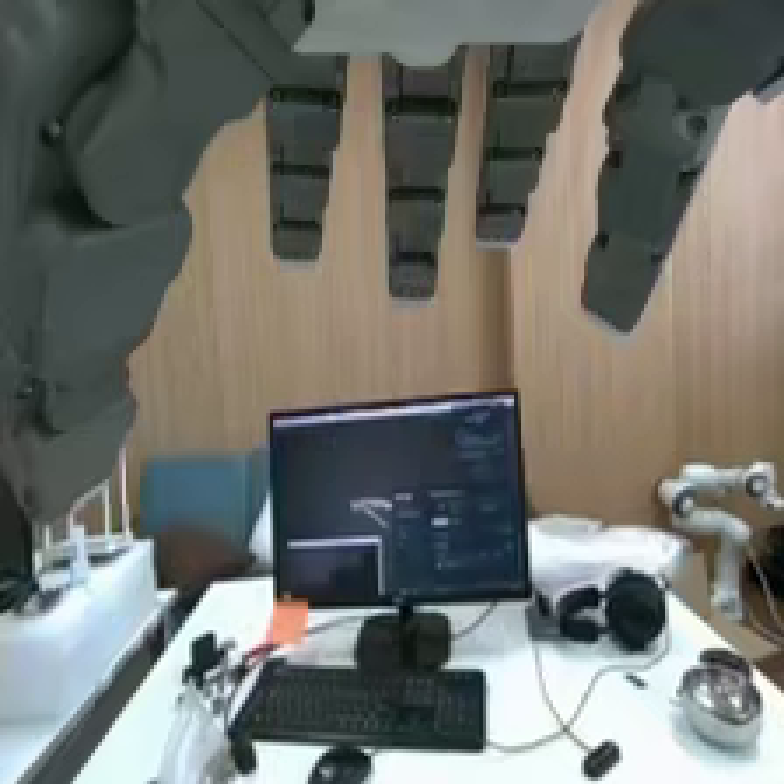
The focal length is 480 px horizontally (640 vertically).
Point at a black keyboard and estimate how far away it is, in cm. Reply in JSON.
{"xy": [442, 712], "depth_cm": 81.9}
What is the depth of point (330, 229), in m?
2.654
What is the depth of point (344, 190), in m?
2.650
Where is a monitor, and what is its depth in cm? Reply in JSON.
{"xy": [418, 502], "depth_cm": 100.4}
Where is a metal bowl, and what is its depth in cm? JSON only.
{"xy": [719, 705], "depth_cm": 73.8}
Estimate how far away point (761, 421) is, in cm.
262.9
